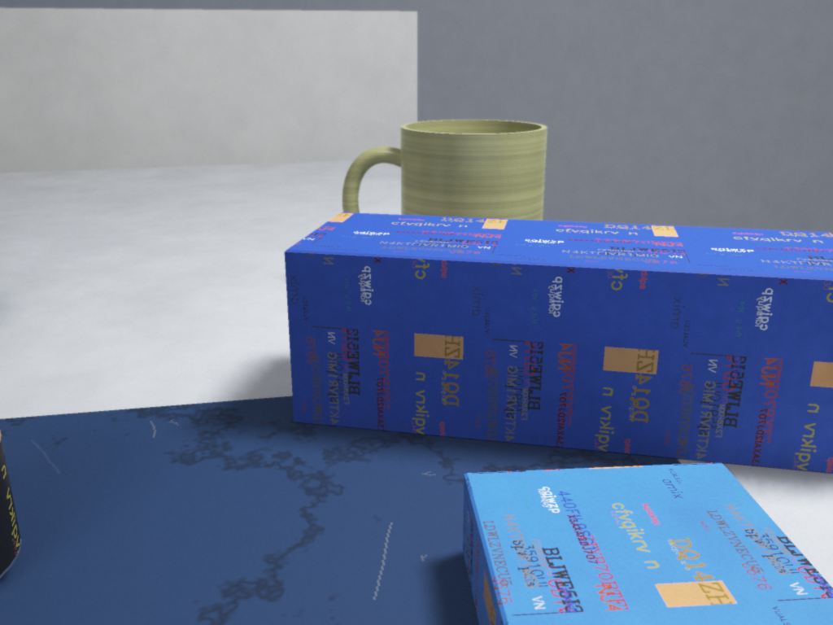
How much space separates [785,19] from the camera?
264.5 centimetres

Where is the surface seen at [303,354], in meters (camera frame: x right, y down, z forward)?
(-0.044, 0.016, 0.308)

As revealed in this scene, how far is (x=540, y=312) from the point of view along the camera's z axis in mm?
284

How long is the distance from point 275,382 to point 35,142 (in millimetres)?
733

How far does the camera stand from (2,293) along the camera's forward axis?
0.487 metres

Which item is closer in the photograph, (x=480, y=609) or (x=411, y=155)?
(x=480, y=609)

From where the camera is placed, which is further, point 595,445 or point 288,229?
point 288,229

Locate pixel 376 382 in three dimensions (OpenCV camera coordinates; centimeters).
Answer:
(-1.6, 2.7, 30.6)

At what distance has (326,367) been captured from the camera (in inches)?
12.14

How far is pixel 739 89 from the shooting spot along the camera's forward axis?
273.8 cm

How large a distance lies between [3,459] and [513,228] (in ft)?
0.672

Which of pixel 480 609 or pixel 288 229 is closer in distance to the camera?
pixel 480 609

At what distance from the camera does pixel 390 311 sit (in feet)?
0.969

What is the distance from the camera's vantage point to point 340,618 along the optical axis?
211 mm

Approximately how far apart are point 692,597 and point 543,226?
18.5cm

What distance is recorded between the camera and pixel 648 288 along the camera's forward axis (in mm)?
273

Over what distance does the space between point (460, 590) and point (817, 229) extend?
300.4 centimetres
